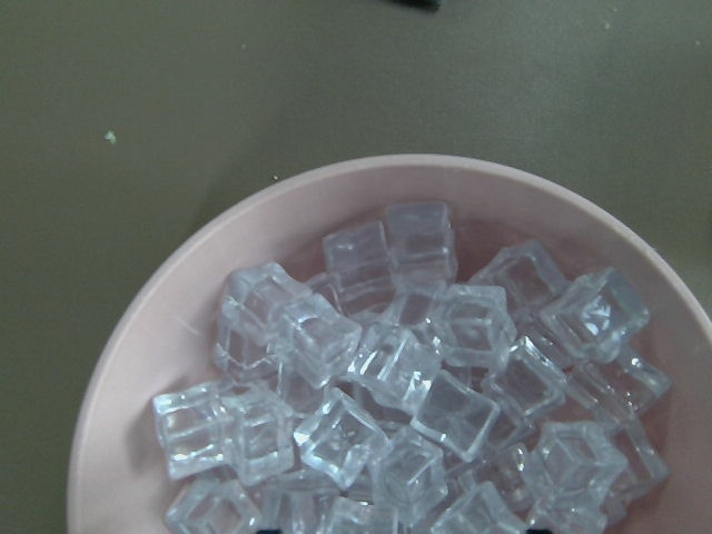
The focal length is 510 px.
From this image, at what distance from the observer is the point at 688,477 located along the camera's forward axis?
170 millimetres

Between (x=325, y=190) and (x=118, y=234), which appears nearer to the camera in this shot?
(x=325, y=190)

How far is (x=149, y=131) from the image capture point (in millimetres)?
253

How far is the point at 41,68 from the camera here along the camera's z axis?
0.25 metres

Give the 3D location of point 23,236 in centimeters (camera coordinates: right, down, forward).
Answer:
(-16.2, -1.4, 25.0)

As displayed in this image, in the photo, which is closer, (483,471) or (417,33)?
(483,471)

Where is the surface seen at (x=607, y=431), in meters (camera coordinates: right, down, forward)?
(0.088, 0.058, 0.180)

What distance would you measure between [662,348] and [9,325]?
0.917ft

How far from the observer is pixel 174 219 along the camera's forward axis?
25.0 cm

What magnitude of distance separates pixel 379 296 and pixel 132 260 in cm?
13.1

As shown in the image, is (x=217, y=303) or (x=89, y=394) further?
(x=217, y=303)

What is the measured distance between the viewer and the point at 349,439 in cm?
18.3

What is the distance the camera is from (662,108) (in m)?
0.25

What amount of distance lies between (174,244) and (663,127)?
246 mm

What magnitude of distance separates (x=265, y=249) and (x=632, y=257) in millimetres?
121

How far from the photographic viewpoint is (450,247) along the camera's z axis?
18.5 centimetres

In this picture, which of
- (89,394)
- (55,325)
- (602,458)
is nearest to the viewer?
(89,394)

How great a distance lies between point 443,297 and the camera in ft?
0.60

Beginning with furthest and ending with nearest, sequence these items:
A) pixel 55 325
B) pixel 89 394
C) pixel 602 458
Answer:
pixel 55 325 → pixel 602 458 → pixel 89 394

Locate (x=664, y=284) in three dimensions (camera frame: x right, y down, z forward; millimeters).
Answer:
(93, 6, 155)

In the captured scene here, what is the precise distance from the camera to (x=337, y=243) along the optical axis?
194 millimetres

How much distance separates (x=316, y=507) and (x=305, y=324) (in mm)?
66

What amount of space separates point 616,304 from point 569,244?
25 mm
